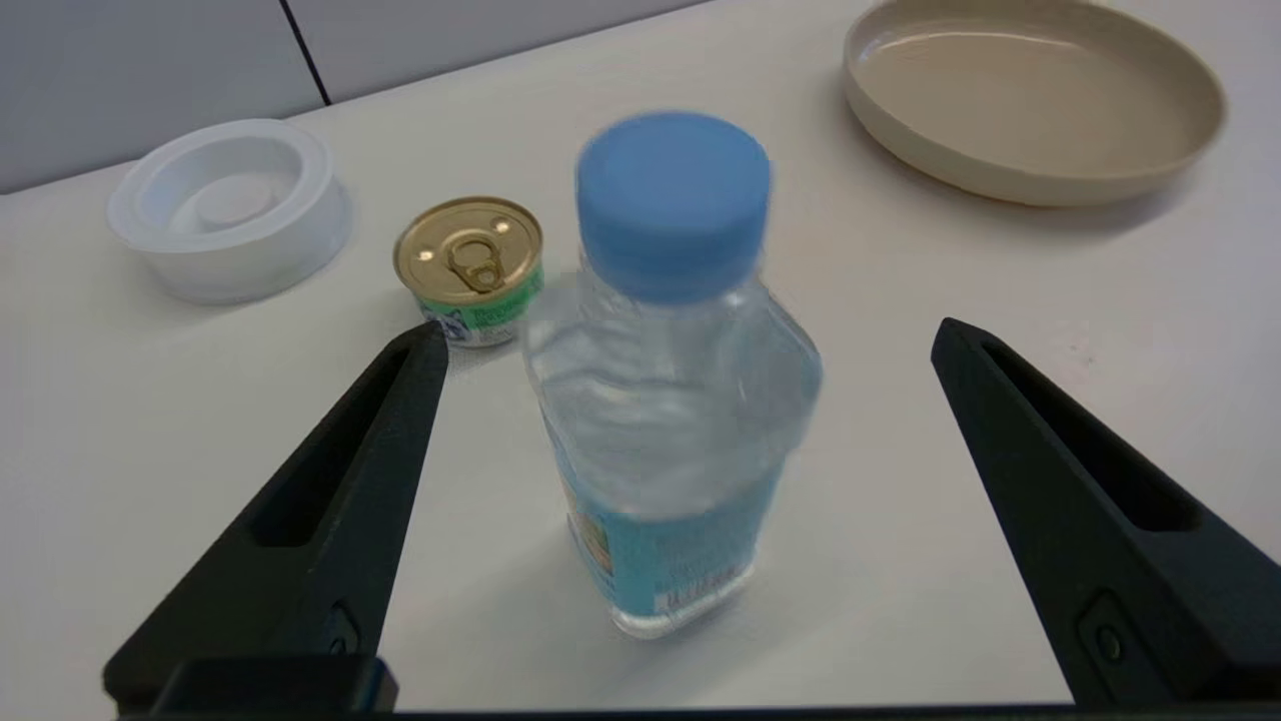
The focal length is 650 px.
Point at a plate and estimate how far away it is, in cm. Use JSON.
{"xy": [1034, 98], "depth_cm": 41.7}
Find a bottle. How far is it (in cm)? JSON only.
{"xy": [674, 367], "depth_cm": 12.1}
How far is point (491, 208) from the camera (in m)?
0.311
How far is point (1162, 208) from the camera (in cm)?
36.2
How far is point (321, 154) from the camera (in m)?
0.341
